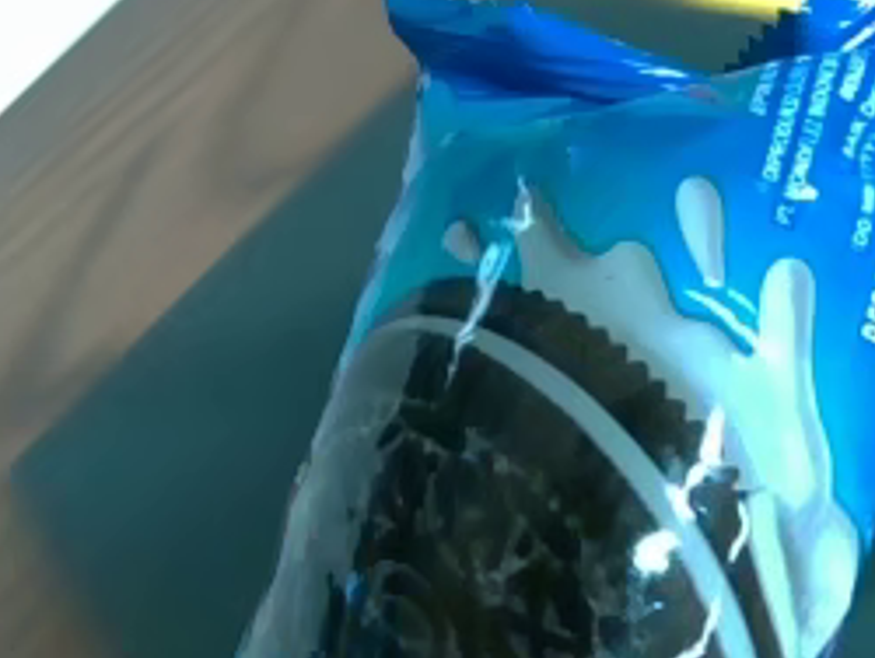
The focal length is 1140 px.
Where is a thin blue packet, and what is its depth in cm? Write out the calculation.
Position in the image: (680, 243)
Edges: (333, 396), (874, 526)
Size in the image = √((874 − 333)² + (526 − 396)²) = 556 px
True size ≈ 3.8 cm
Distance from the camera = focal length × true size / size in the image = 1140 × 3.8 / 556 = 7.8 cm
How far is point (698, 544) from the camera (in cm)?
6.8
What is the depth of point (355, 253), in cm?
27.6
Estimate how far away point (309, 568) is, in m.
0.077
